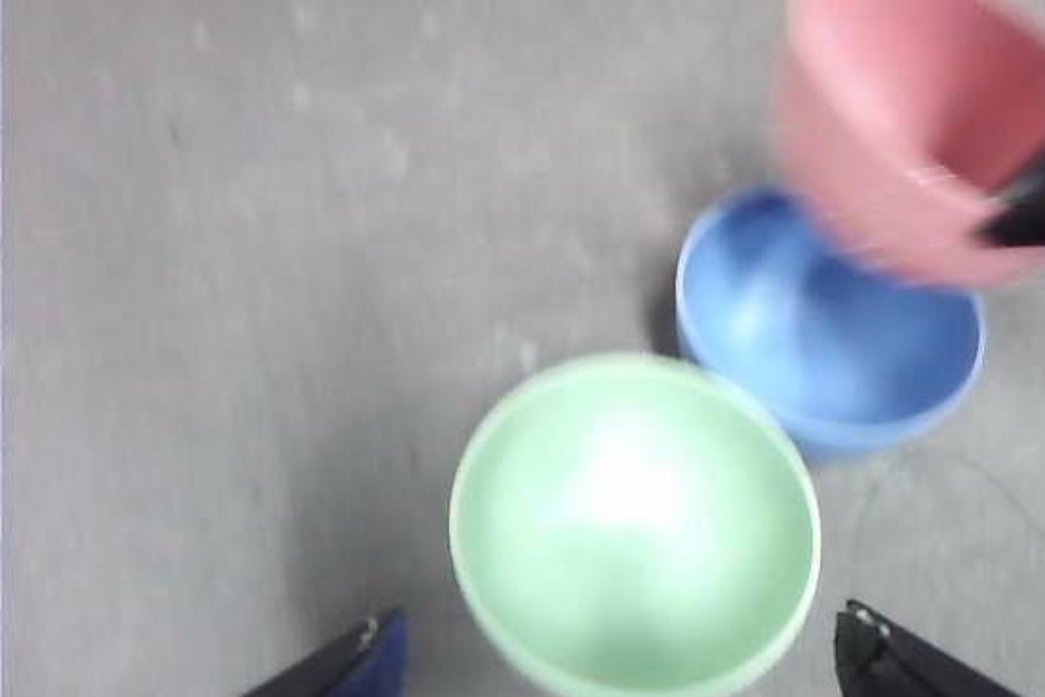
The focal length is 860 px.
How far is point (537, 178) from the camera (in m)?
0.532
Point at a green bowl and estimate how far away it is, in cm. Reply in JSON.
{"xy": [636, 524], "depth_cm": 41.1}
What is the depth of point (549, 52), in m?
0.588
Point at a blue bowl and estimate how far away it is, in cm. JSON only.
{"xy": [857, 357], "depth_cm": 46.1}
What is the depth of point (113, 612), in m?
0.382
